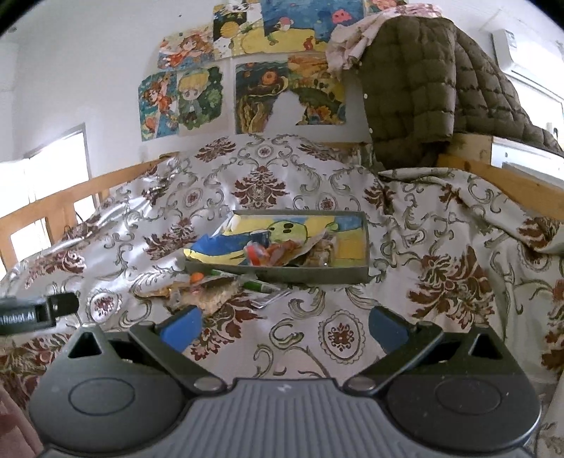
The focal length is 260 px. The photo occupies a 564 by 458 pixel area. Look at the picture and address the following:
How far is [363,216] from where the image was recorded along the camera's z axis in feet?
1.996

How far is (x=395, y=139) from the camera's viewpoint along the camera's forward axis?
2.599ft

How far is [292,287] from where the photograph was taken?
44.5 centimetres

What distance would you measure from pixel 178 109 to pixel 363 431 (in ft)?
4.726

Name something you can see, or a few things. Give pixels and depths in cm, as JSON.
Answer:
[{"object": "shallow grey tray", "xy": [317, 275], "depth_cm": 43.6}, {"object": "loose snacks", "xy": [208, 288], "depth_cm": 40.1}]

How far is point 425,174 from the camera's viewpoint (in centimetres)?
62.9

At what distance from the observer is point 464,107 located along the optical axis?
585mm

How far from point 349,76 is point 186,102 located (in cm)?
82.1

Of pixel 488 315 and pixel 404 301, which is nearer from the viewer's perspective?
pixel 488 315

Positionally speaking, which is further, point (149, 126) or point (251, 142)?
point (149, 126)

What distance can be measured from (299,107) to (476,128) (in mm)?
808

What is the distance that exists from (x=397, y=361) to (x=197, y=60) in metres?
1.439

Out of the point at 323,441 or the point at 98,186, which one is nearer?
the point at 323,441

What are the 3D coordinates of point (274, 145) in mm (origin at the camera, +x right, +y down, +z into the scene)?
(-39, -351, 878)

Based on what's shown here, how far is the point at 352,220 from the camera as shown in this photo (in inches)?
24.47

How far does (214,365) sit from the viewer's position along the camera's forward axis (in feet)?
0.967

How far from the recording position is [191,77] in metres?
1.069

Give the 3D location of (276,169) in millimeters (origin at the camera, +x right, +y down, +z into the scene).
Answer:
(-28, -235, 800)
